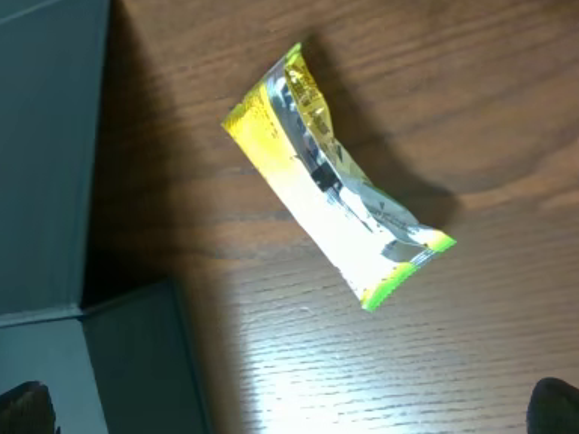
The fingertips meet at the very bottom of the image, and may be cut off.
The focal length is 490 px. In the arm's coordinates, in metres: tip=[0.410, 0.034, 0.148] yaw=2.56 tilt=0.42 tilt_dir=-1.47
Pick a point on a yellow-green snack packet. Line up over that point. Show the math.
Yellow-green snack packet: at (376, 243)
Going straight down, the gripper lands at: (365, 283)
Gap right in the image ≈ 0.006 m
Gap up in the image ≈ 0.020 m
Image right, in the arm's axes = (cos(yaw), sin(yaw)) = (cos(2.56), sin(2.56)) = (-0.836, 0.549)
Image up, in the arm's axes = (-sin(yaw), cos(yaw)) = (-0.549, -0.836)
Move = gap right * image right + gap up * image up = 0.006 * (-0.836, 0.549) + 0.020 * (-0.549, -0.836) = (-0.016, -0.013) m
New position = tip + move = (0.410, 0.034) + (-0.016, -0.013) = (0.394, 0.021) m
Length of the move = sqrt((-0.016)^2 + (-0.013)^2) = 0.021 m
Already lined up (within 0.02 m)? 0.021 >= 0.02, so no
